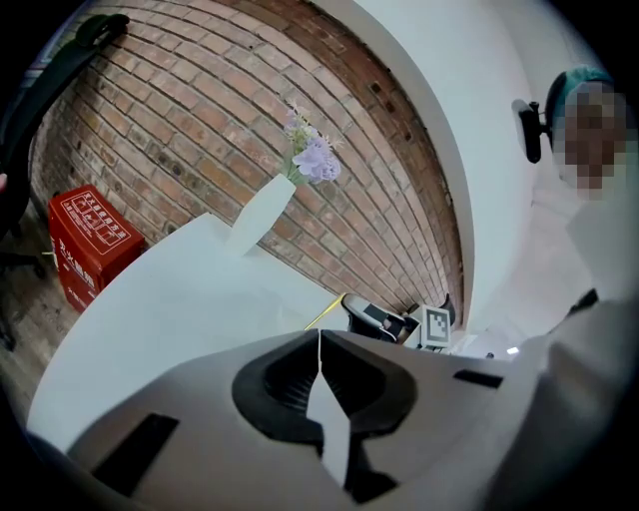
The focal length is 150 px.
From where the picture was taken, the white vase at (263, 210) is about 12.2 inches away.
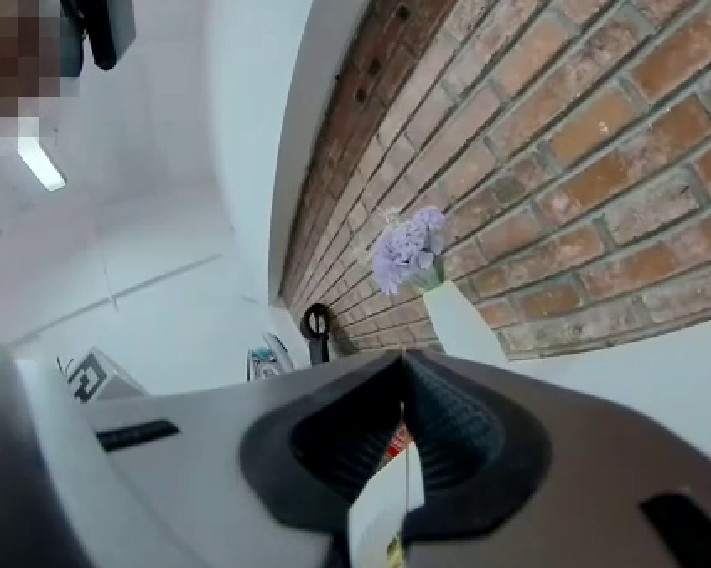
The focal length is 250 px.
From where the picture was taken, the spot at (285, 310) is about 103.3 inches away.
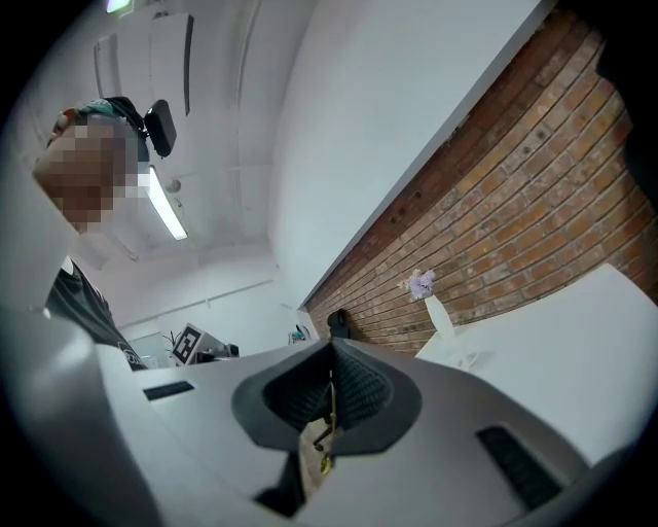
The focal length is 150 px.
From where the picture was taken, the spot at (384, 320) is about 42.3 inches away.
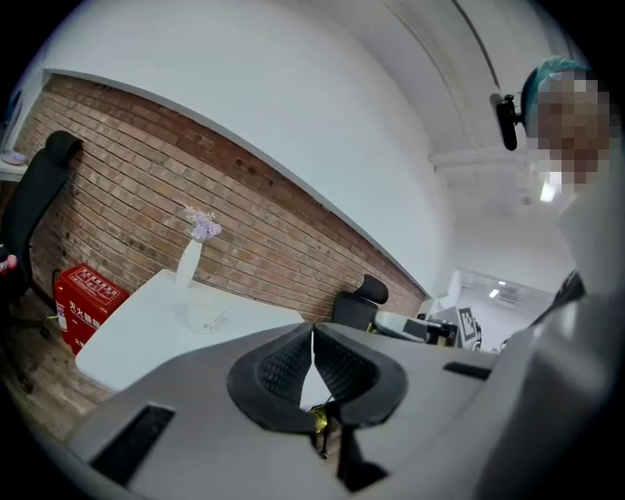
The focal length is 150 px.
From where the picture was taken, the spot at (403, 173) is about 43.9 inches away.
